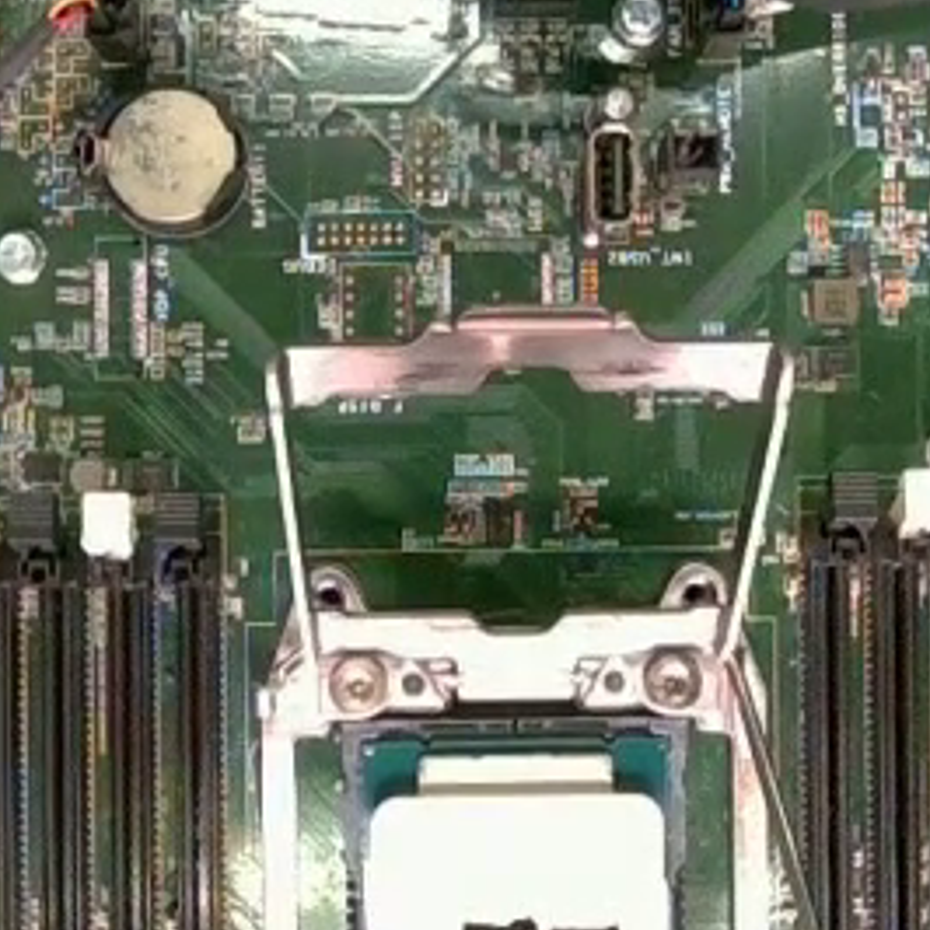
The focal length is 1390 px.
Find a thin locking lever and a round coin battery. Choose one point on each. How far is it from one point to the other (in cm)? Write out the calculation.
Thin locking lever: pixel (795, 900), depth ≈ 20.5 cm
Round coin battery: pixel (169, 152), depth ≈ 20.5 cm
Offset across the image ≈ 14.5 cm
Depth offset = 20.5 - 20.5 = 0.0 cm
Distance = sqrt(offset across the image^2 + depth offset^2) = sqrt(14.5^2 + 0.0^2) = 14.5 cm
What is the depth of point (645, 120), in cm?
21.1
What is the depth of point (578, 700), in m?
0.204
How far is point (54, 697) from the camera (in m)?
0.205
